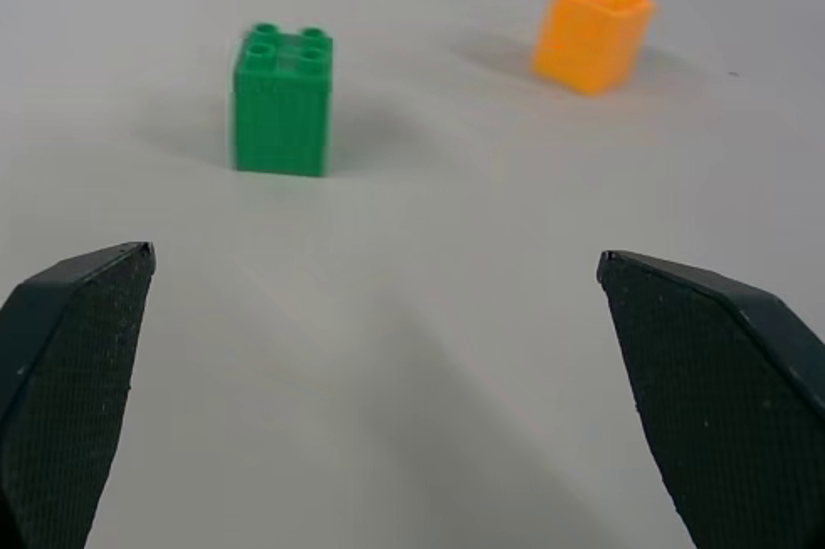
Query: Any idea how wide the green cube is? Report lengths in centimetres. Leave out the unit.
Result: 3.0
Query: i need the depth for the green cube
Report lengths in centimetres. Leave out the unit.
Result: 20.4
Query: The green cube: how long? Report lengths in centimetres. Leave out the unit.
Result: 4.8
